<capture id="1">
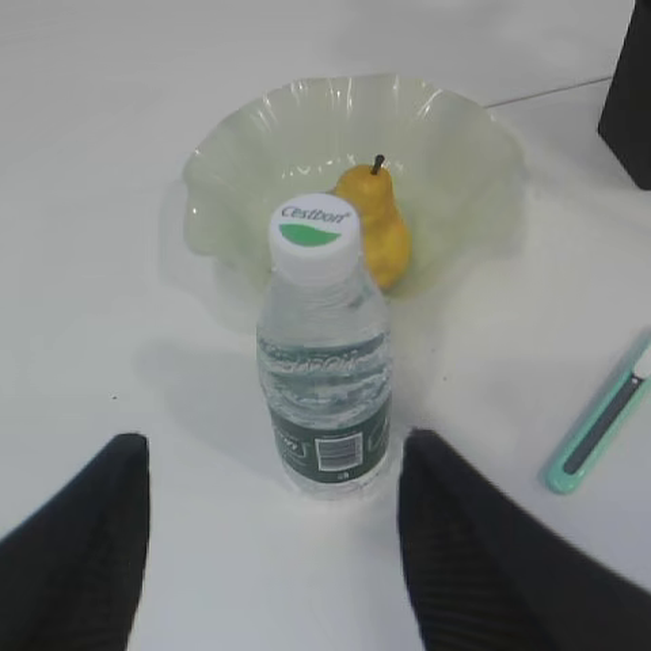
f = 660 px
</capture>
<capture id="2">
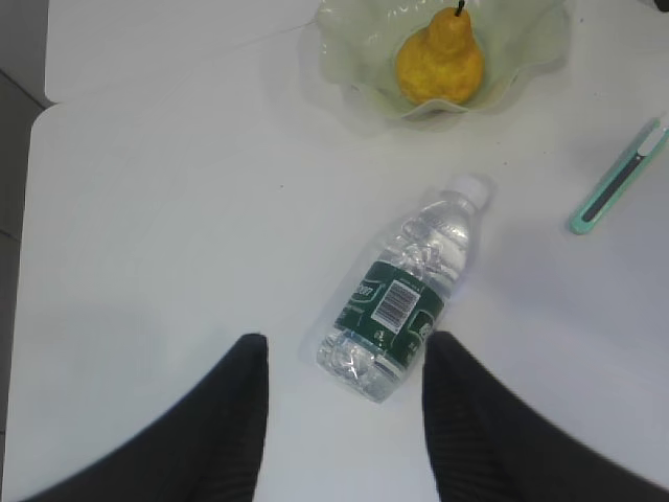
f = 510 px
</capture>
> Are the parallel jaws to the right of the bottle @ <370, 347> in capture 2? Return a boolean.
False
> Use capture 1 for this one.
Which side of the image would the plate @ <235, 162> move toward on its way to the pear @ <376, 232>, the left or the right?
Right
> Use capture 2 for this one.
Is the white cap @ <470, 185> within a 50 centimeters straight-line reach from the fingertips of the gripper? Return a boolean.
True
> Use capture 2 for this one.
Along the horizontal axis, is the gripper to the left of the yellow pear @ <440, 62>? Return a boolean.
True
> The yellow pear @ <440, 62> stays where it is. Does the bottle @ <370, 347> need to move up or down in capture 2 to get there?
Up
